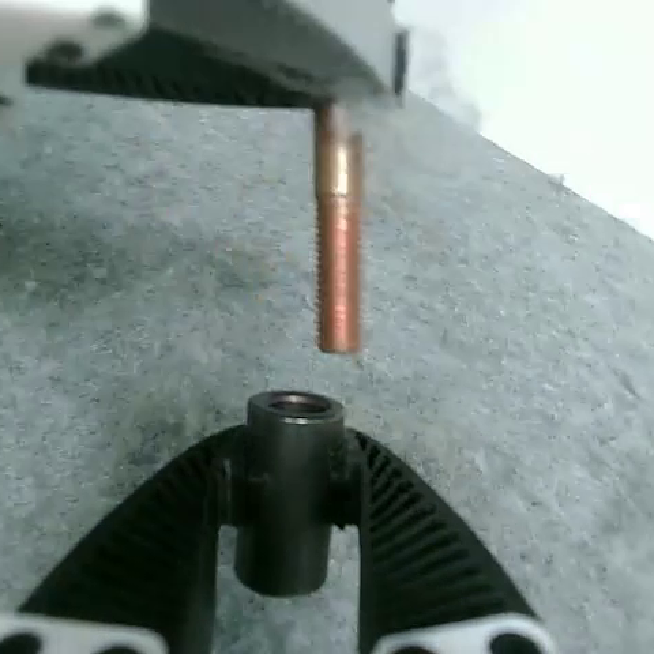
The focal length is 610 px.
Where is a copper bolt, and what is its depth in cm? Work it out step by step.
Pixel: (337, 143)
Edge pixels: (339, 106), (339, 352)
Size in pixels = 352 - 106 = 246 px
True size ~ 4.8 cm
Depth = focal length * true size / size in pixels = 610 * 4.8 / 246 = 11.9 cm
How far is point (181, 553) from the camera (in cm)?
9.0
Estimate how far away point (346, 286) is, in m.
0.119
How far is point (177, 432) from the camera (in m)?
0.229
